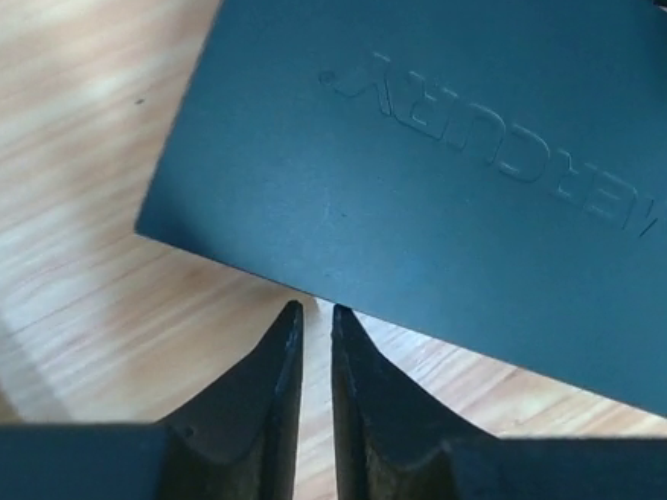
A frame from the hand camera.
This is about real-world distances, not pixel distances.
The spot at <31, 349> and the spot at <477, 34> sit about 0.128 meters from each other.
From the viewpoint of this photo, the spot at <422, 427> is 0.075 meters away.
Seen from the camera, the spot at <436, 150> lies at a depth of 0.136 meters.
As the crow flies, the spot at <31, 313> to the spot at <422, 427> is 0.105 meters.
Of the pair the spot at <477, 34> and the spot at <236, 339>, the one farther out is the spot at <236, 339>.
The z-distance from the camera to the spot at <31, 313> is 0.139 meters.
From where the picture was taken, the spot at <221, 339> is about 0.154 meters away.
